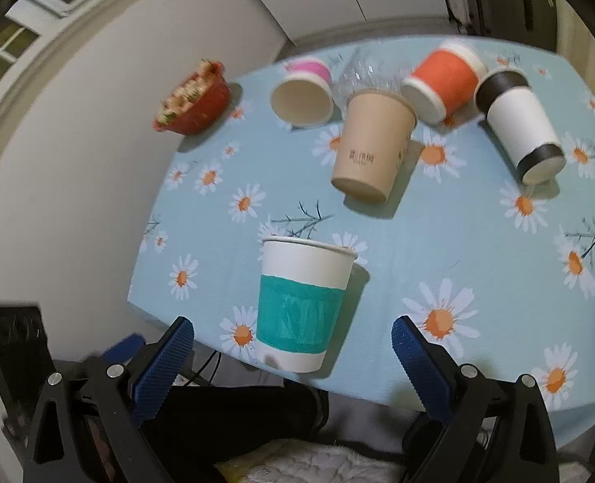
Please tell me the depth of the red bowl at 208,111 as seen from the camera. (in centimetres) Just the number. 38.3
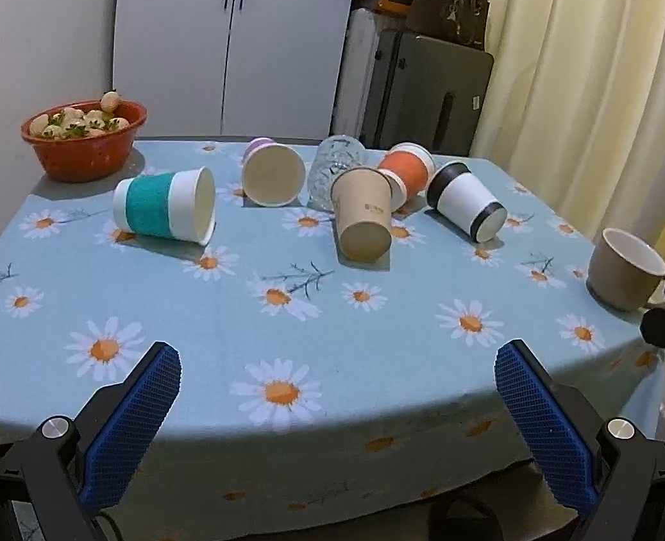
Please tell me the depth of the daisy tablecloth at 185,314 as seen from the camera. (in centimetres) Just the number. 30.0
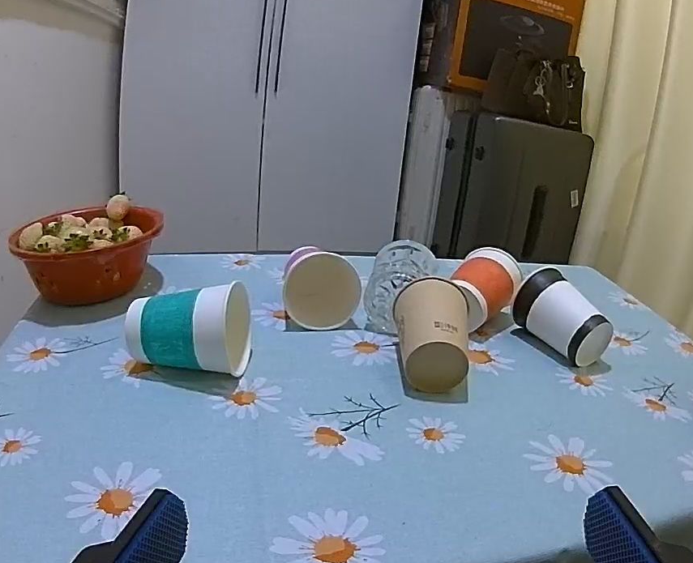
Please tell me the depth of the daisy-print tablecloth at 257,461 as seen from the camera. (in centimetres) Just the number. 30.2
